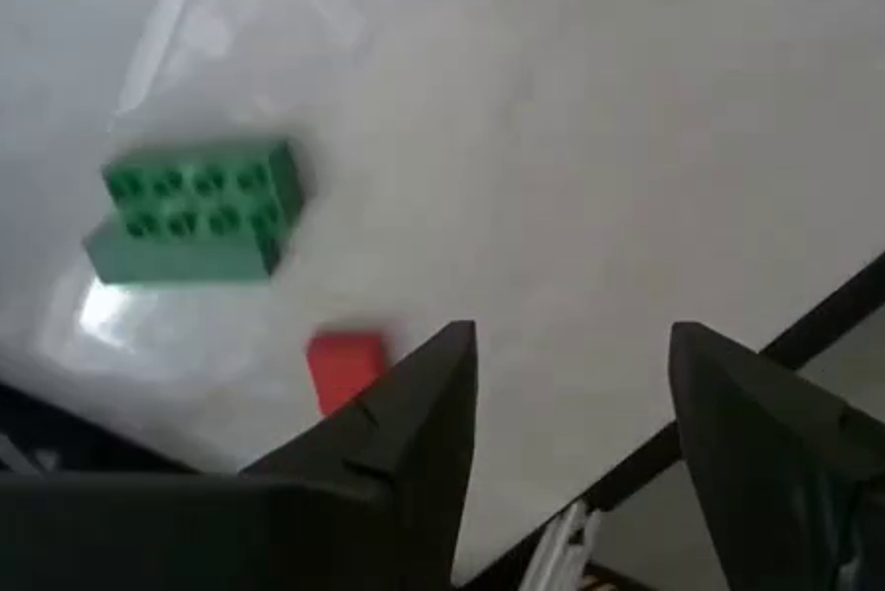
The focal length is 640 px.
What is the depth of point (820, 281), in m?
0.270
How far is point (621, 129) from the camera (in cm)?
23.9
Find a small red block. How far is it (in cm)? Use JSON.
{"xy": [346, 370], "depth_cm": 29.2}
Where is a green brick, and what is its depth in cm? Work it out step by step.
Pixel: (196, 214)
Endpoints: (110, 213), (302, 207)
Size in pixels = sqrt((302 - 110)**2 + (213 - 207)**2) = 192 px
Real size ~ 6.9 cm
Distance = focal length * real size / size in pixels = 640 * 6.9 / 192 = 23.0 cm
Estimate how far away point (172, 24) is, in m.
0.226
